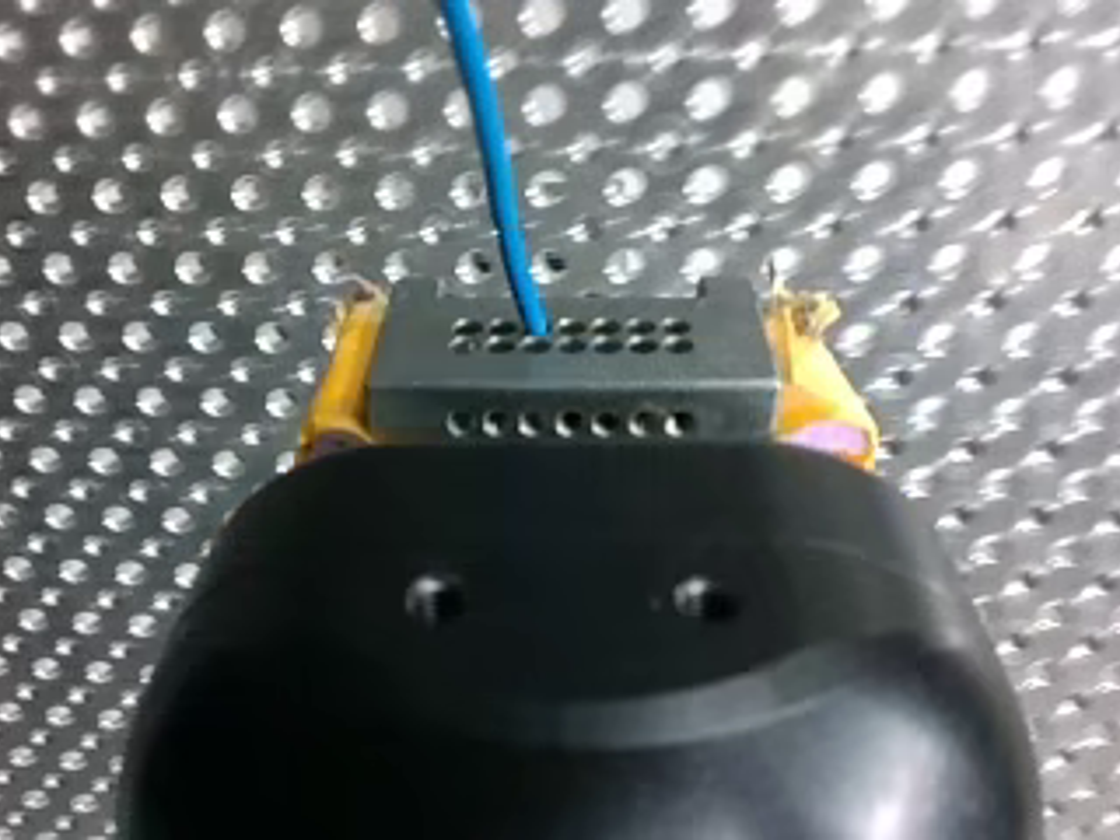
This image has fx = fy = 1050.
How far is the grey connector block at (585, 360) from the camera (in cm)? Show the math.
Real size ≈ 4.6 cm
Endpoints: (376, 360), (771, 360)
Apparent size = 771 - 376 = 395 px
Distance = focal length * real size / apparent size = 1050 * 4.6 / 395 = 12.2 cm
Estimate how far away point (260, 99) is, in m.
0.270
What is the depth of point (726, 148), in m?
0.257
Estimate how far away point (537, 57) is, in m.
0.255
